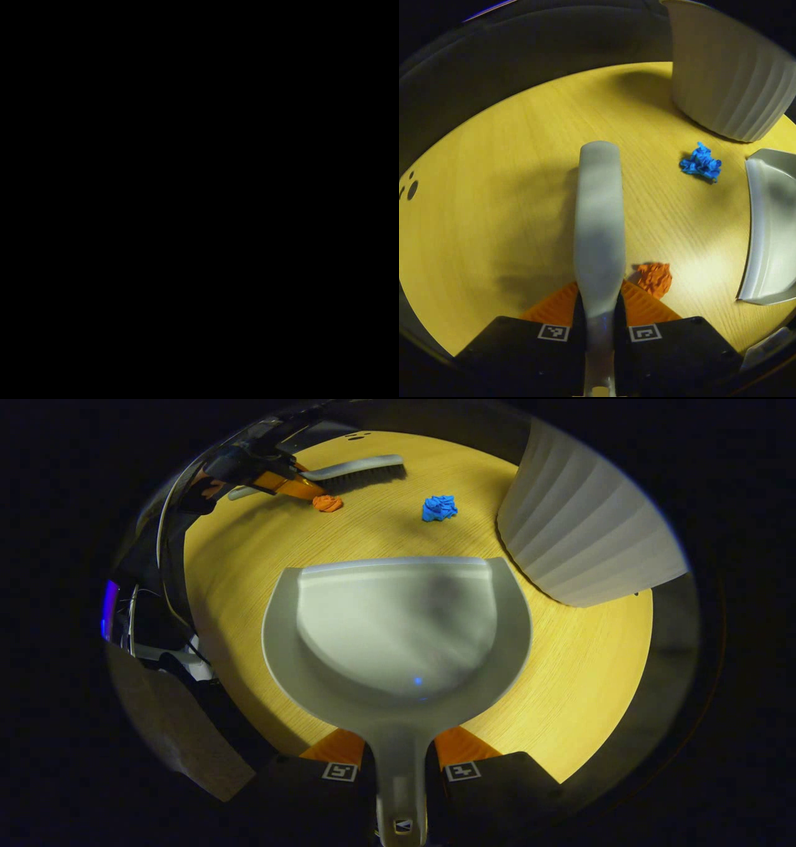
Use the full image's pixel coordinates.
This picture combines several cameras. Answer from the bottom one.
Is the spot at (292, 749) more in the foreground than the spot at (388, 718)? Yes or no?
no
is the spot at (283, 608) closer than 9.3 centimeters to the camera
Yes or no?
no
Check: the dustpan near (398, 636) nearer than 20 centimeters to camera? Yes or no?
yes
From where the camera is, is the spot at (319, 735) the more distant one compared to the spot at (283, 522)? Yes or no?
no
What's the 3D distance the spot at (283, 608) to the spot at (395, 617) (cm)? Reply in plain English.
10 centimeters or so.
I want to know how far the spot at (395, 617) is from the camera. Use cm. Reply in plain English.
The depth is 16 centimeters.
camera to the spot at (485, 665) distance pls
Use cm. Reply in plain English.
14 centimeters from the camera.
